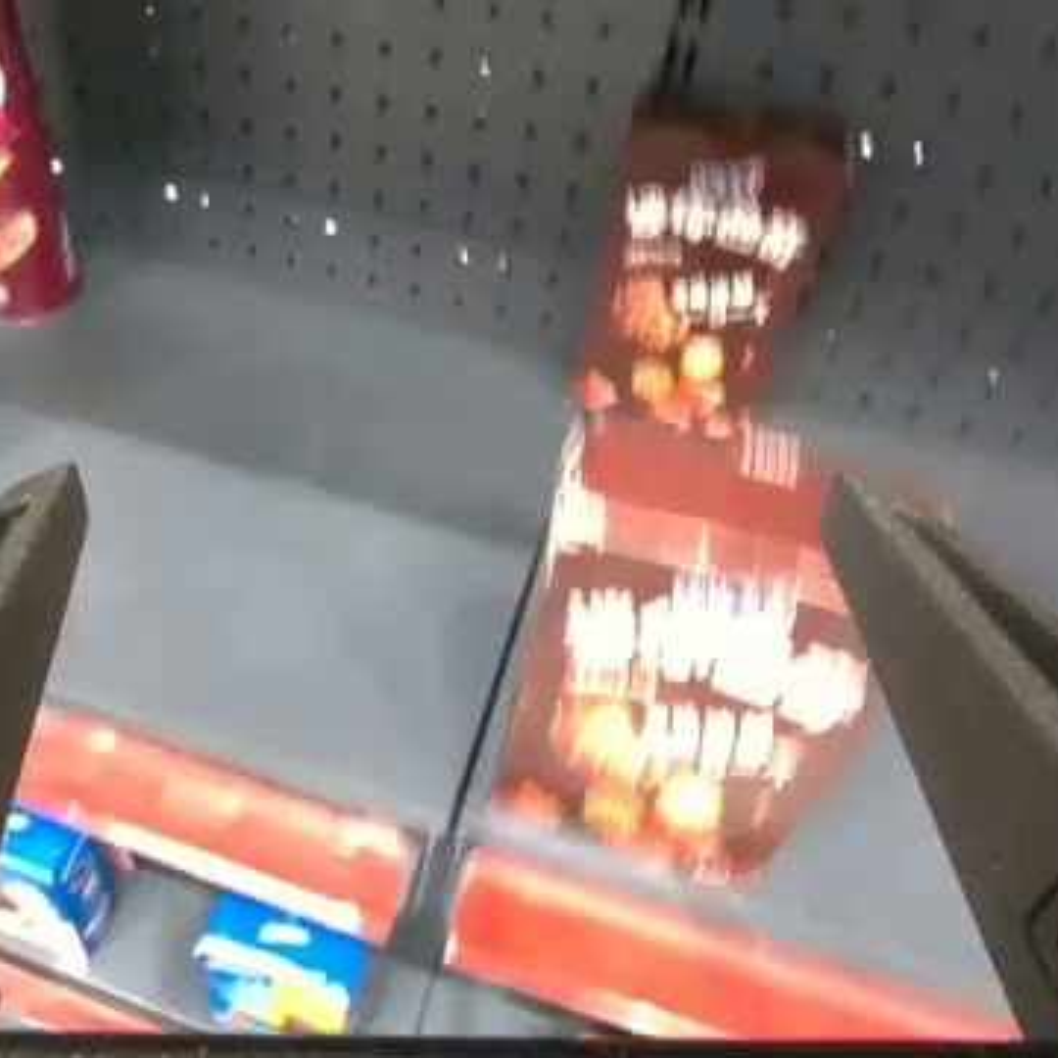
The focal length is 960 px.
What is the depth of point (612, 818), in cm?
31.8
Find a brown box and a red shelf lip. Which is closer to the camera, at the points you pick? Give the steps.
Brown box: at (733, 174), depth ≈ 41.8 cm
Red shelf lip: at (562, 938), depth ≈ 32.4 cm
Compare the depths: 32.4 < 41.8
Answer: red shelf lip
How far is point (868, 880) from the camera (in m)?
0.327
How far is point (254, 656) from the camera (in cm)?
38.6
